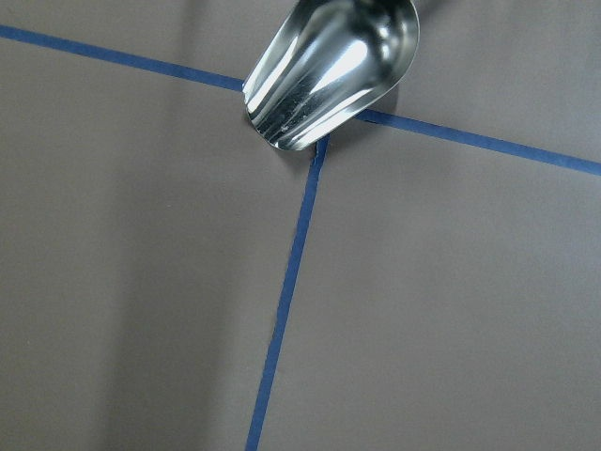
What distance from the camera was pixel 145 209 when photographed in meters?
0.363

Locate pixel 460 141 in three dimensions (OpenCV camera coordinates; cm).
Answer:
(13.4, -7.0, 36.6)

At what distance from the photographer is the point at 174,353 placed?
36.5 centimetres

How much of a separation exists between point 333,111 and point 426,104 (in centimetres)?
8.4

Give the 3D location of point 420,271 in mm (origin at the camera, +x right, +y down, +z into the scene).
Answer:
(100, 40, 367)

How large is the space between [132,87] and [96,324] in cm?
20.0

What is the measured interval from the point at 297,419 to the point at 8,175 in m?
0.316

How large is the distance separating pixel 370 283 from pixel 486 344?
0.112m

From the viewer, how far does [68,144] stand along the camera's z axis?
0.361 meters

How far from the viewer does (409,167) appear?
0.366 m

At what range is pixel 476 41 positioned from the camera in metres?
0.365

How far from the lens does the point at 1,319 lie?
362 millimetres

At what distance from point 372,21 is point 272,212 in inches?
6.72

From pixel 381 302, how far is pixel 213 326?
0.143 m

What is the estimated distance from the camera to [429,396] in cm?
36.8

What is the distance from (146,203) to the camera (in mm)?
363

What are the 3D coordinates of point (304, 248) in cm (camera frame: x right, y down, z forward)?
(0.3, 2.1, 36.5)

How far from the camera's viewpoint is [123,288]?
0.363m
